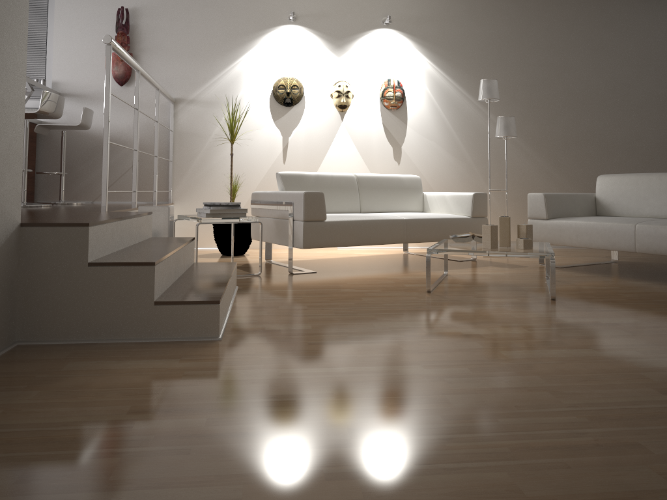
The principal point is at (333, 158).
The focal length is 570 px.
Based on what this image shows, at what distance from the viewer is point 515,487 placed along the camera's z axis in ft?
3.69

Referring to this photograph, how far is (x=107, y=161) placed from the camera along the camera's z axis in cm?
338

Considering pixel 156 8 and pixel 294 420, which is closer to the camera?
pixel 294 420

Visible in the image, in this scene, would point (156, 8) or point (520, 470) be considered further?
point (156, 8)

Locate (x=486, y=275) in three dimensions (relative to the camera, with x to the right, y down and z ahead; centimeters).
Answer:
(108, 82, 401)

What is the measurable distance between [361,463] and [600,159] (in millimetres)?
5733

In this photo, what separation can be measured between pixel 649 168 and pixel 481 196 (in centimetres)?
266

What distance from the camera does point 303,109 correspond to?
5.83 m

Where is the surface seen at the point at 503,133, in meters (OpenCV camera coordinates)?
(1.60, -0.24, 5.38)

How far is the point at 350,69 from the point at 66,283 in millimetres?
4167

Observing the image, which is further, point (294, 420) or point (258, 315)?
point (258, 315)

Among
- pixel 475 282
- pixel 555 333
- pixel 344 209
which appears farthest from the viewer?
pixel 344 209

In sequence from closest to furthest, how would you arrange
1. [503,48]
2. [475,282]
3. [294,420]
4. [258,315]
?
[294,420], [258,315], [475,282], [503,48]

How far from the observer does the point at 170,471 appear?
118 centimetres

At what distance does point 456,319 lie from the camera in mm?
2593

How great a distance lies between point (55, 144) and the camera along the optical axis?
554 centimetres

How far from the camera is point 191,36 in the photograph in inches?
226

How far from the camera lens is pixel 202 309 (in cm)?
222

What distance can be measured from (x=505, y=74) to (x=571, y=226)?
93.4 inches

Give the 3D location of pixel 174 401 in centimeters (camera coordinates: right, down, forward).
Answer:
(-44, 67, 157)

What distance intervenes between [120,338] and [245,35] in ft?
13.5

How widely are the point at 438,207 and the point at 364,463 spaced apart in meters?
3.93

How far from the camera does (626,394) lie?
1.65 m
